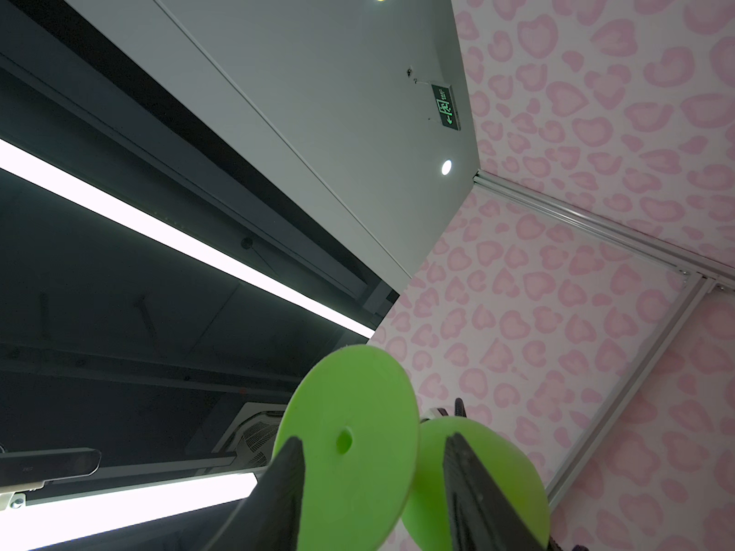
At what distance from the camera does point <628, 303> appear? [metres]

0.68

camera to point <78, 199> distance pls
[metres]

1.23

What's the depth of point <138, 52> in this frame? [metres]

1.17

